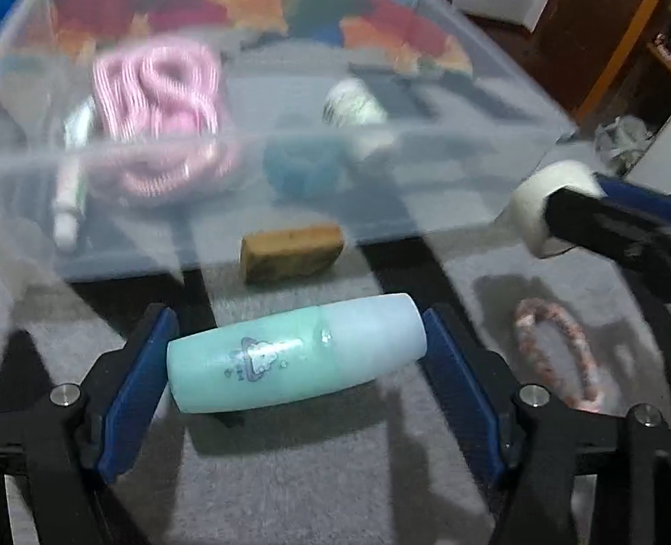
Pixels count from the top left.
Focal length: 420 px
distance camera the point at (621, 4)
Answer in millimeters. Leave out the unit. 1384
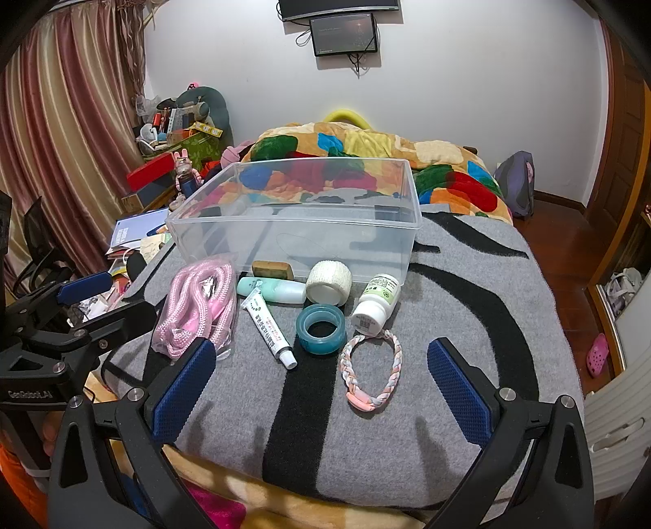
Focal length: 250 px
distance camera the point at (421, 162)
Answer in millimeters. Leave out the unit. 725
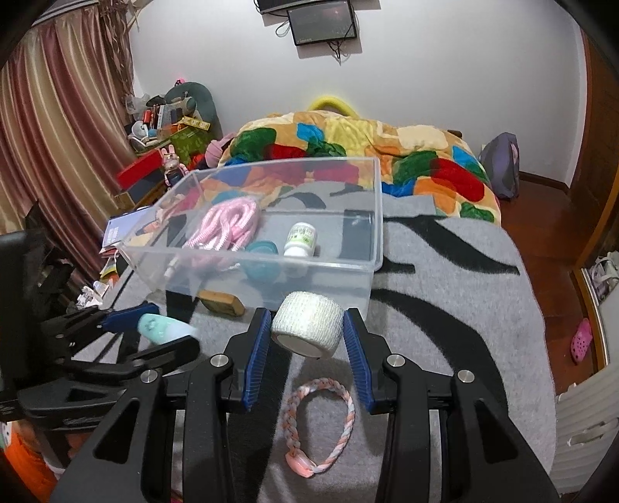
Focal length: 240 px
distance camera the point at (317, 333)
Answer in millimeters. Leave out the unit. 107
